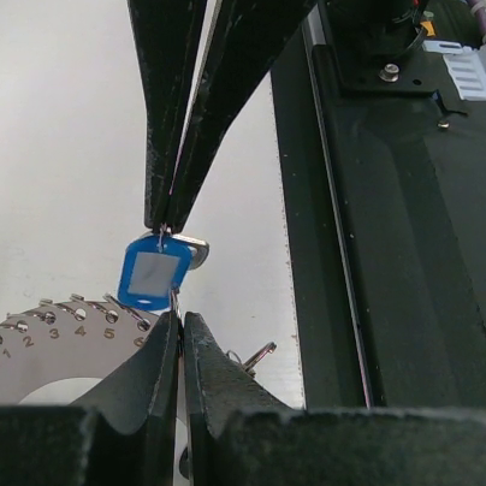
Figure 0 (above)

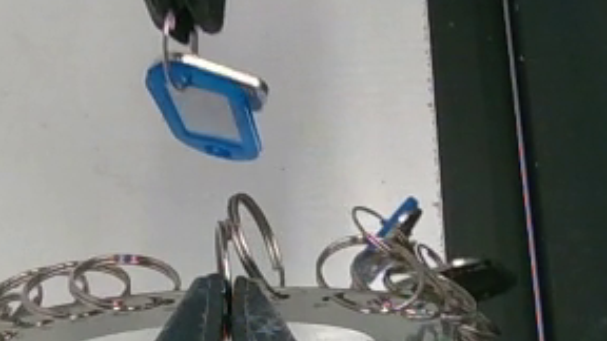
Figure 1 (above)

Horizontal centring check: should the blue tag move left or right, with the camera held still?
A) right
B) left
A
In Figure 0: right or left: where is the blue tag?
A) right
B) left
B
